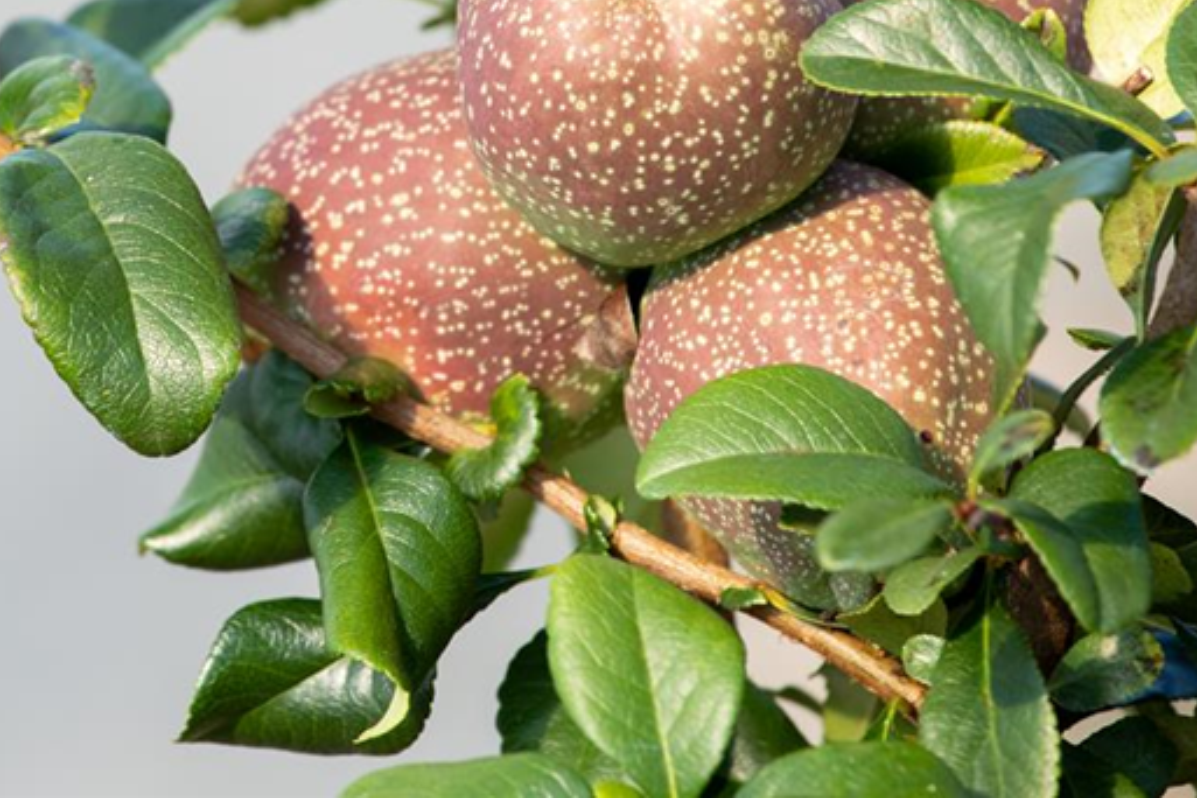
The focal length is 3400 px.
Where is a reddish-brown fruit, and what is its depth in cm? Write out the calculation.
Location: (822, 320)
Edges: (701, 521), (911, 190)
Span in the image = sqrt((911 - 701)**2 + (521 - 190)**2) = 392 px
True span ~ 4.0 cm
Distance from the camera = focal length * true span / span in the image = 3400 * 4.0 / 392 = 34.7 cm
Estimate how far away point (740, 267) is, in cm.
35.6
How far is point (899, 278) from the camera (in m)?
0.348
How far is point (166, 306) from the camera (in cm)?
34.1
